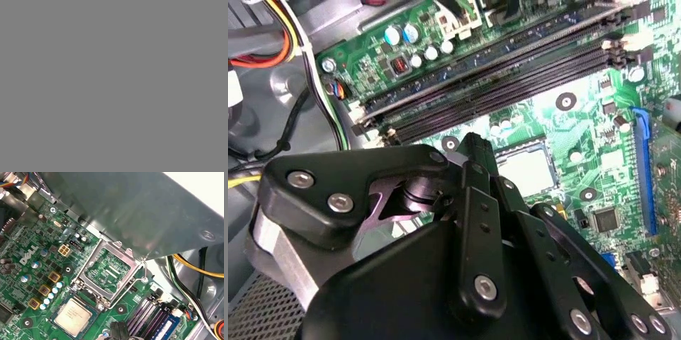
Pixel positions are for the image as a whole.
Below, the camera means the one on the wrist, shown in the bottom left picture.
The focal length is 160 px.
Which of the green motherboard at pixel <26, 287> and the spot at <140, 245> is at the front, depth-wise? The spot at <140, 245>, it seems.
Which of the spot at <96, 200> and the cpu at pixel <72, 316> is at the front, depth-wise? The spot at <96, 200>, it seems.
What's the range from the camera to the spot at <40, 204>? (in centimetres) Approximately 18.9 cm.
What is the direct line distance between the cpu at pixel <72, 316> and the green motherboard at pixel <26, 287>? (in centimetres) It's about 6.2 cm.
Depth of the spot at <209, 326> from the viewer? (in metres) Somewhere near 0.174 m.
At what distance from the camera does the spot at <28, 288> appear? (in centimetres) It's about 18.2 cm away.
